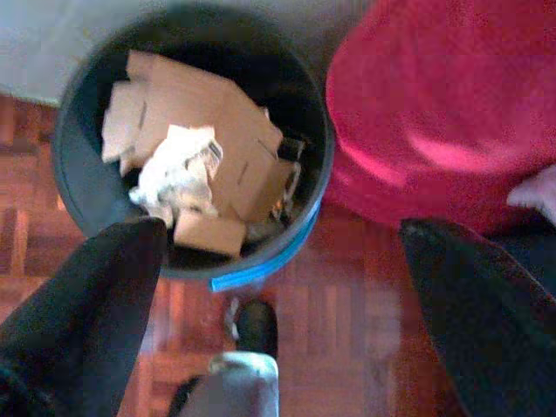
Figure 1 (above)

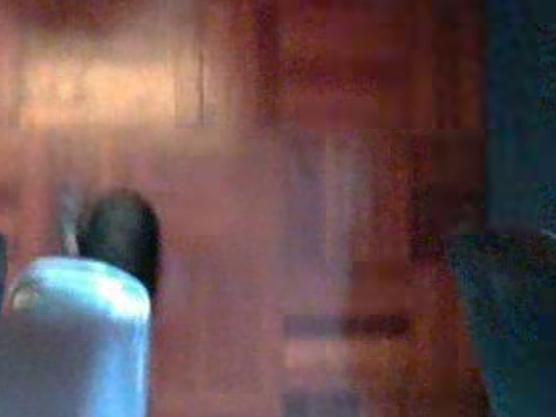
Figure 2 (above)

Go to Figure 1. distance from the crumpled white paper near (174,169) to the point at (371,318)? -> 41.7 cm
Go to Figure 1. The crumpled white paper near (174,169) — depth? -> 49.2 cm
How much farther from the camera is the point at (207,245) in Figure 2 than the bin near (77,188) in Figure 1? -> 27.2 cm
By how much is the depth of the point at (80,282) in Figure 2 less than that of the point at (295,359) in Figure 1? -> 36.8 cm
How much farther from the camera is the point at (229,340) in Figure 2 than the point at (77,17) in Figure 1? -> 25.8 cm
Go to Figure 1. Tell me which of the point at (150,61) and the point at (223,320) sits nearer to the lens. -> the point at (150,61)
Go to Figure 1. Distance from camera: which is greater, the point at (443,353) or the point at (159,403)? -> the point at (159,403)
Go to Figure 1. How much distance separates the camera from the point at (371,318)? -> 62.2 cm
